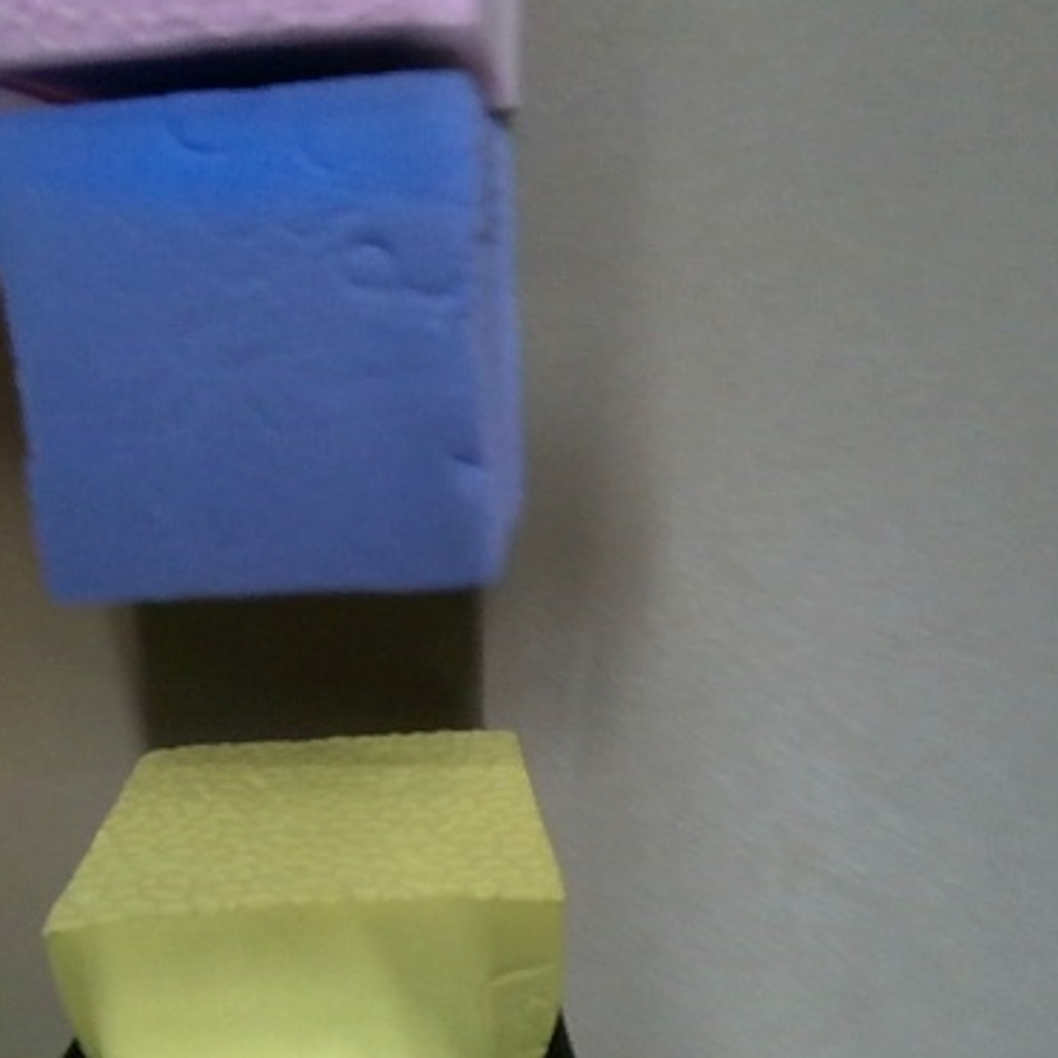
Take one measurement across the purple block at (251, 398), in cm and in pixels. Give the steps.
Actual span ≈ 5.8 cm
Endpoints: (239, 86), (259, 592)
Span in the image = √((259 − 239)² + (592 − 86)²) = 506 px
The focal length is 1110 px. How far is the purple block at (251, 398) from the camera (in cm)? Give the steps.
Distance = focal length × actual span / span in the image = 1110 × 5.8 / 506 = 12.7 cm
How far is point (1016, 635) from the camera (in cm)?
18.3
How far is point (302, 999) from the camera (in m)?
0.12
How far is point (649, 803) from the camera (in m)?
0.20
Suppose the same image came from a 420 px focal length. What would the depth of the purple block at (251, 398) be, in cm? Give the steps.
Distance = focal length × actual span / span in the image = 420 × 5.8 / 506 = 4.8 cm
